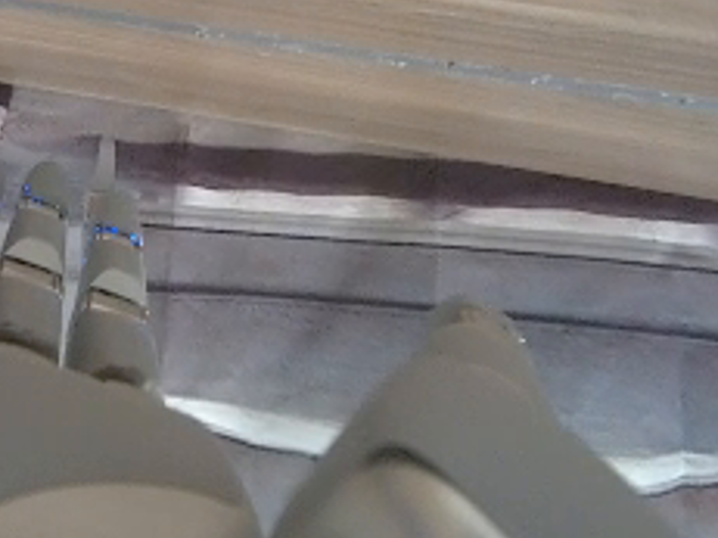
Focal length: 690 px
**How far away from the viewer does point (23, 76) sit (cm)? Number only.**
49.6

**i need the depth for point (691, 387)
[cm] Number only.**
69.6

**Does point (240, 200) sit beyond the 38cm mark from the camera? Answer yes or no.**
yes

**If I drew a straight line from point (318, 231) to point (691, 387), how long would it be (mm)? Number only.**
322

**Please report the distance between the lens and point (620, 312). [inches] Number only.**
26.7

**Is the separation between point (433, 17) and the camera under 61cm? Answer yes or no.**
yes

